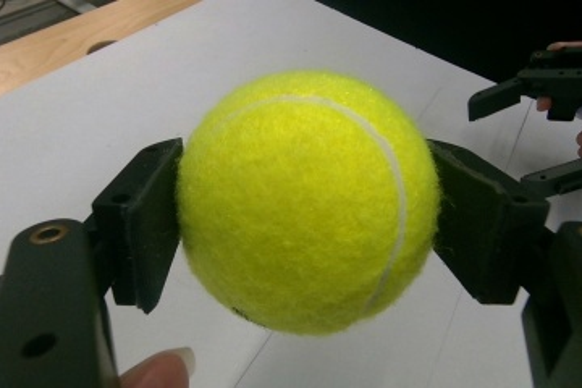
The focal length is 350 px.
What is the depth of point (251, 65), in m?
0.373
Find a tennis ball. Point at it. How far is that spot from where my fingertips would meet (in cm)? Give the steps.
Where the fingertips would meet: pixel (293, 178), depth ≈ 10.8 cm
Tennis ball: pixel (307, 191), depth ≈ 7.4 cm
Ahead = object depth - fingertip depth = 7.4 - 10.8 = -3.4 cm
Right of the fingertips ≈ 0.2 cm
Down from the fingertips ≈ 0.4 cm
Straight-line distance = √(ahead² + right² + down²) = √((-3.4)² + 0.2² + 0.4²) = 3.4 cm
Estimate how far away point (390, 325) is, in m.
0.227
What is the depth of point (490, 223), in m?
0.078
